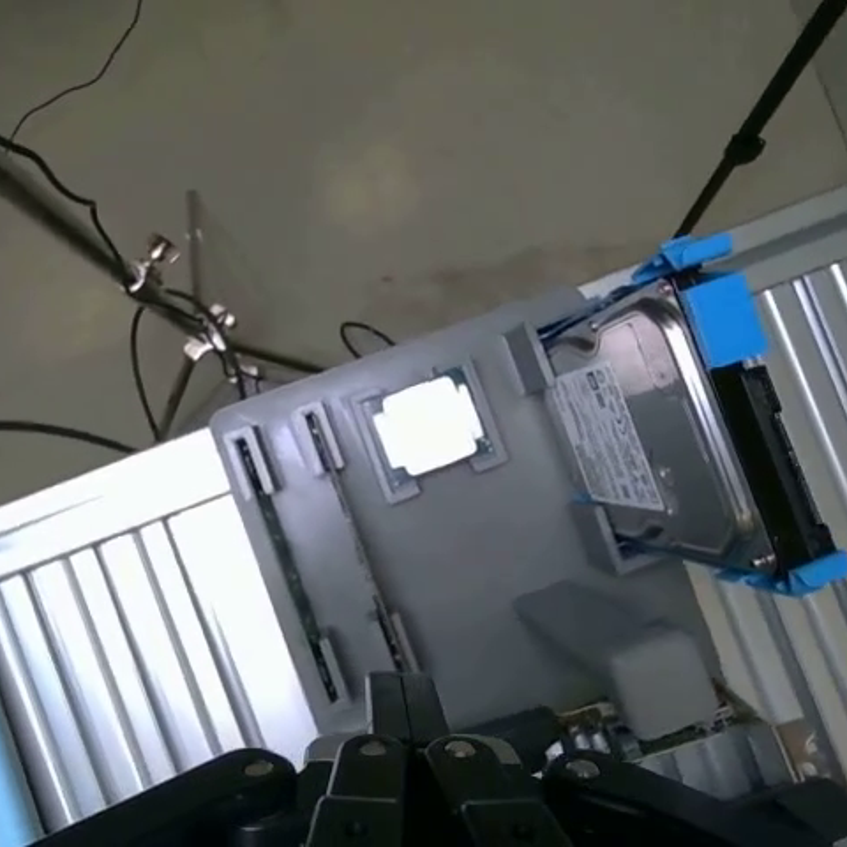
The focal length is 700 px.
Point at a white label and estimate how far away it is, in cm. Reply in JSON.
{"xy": [597, 419], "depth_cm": 29.5}
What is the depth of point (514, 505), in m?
0.359
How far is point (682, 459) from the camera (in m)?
0.236
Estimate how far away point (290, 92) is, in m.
1.257
